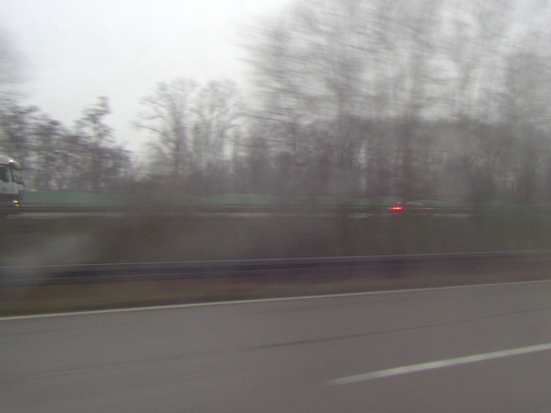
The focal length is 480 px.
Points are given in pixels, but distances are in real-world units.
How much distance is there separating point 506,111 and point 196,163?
583 inches

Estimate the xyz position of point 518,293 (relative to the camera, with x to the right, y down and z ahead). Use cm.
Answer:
(447, 153, 858)

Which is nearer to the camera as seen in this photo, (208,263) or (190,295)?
(190,295)

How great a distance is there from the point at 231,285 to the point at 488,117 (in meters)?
17.9

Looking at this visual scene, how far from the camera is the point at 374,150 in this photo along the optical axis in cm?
2306

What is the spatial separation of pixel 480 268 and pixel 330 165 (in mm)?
11365

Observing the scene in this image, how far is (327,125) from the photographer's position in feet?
72.7

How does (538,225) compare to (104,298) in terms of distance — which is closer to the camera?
(104,298)

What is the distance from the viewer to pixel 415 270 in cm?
1116

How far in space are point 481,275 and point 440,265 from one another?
1101 millimetres

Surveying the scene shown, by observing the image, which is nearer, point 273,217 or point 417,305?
point 417,305

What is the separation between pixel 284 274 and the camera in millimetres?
9704

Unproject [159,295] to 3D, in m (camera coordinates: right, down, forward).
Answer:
(-1.91, 1.42, 8.16)

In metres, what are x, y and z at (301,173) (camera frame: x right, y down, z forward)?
(1.02, -1.21, 18.51)

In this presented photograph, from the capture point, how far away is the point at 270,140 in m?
20.2

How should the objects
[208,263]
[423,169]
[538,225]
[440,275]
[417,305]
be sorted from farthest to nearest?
1. [423,169]
2. [538,225]
3. [440,275]
4. [208,263]
5. [417,305]

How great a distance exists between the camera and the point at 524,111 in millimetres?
23118

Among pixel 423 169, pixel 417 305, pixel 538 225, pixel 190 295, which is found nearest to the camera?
pixel 417 305

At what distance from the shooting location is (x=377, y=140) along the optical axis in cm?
2269

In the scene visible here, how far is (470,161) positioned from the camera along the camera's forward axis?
25.2m

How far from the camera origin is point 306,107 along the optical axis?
21462 mm

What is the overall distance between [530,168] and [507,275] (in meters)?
15.2

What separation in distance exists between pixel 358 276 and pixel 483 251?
11.7 ft
